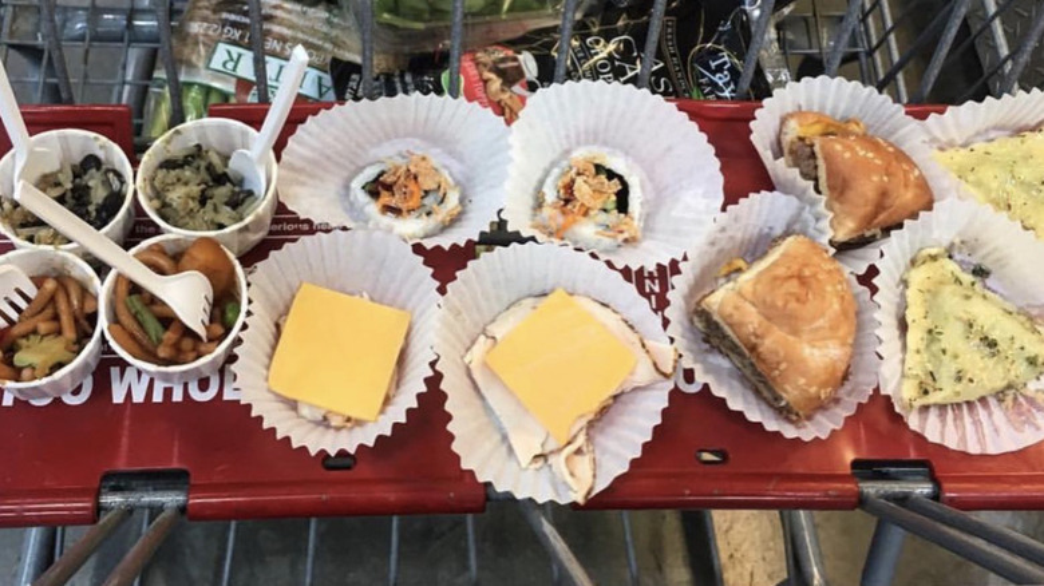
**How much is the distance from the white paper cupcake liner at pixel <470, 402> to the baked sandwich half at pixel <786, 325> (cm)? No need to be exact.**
Straight line: 14 centimeters.

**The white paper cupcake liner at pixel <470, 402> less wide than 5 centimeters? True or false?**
False

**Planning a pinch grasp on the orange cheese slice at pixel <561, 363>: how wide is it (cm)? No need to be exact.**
Best guess: 5 centimeters.

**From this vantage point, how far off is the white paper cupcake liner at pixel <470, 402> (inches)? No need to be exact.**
Depth: 25 inches.

